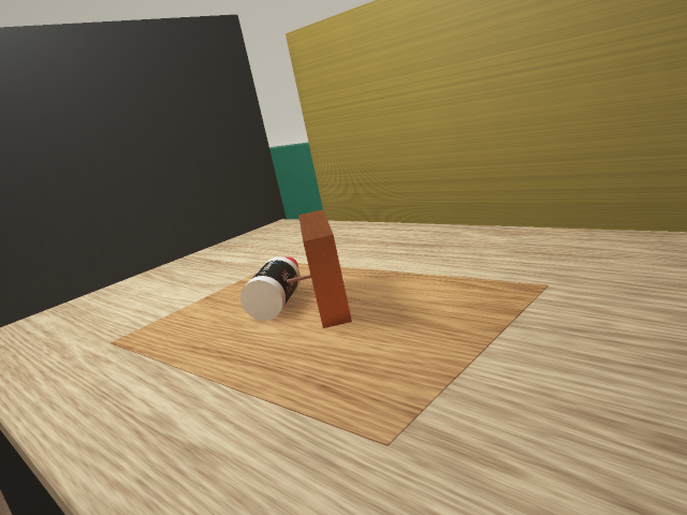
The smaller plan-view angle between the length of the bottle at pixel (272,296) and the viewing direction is 14°.
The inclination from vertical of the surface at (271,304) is 0°.
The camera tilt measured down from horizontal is 17°.
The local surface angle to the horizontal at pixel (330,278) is 90°.
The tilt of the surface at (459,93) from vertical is 0°.
